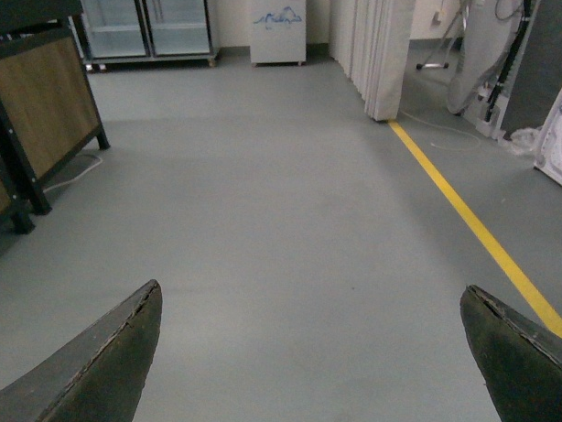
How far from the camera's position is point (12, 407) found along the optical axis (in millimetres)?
58

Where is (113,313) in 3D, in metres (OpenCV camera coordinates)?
(-0.038, 0.023, 0.082)

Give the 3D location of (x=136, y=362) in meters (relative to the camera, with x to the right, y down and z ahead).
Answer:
(-0.034, 0.035, 0.084)

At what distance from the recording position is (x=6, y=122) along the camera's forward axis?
1215 mm

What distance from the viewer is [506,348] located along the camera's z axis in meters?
0.081

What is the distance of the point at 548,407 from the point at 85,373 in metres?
0.089

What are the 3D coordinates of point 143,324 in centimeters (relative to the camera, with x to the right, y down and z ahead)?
(-3.3, 2.7, 8.5)

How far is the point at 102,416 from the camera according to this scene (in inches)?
2.87

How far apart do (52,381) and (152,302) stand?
30mm

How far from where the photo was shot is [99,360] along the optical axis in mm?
70

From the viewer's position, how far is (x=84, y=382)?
0.066m

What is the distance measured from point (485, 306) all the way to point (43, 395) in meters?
0.095

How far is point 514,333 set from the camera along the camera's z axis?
7.8 centimetres

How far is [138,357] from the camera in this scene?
85mm

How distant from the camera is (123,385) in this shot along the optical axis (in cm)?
7.9
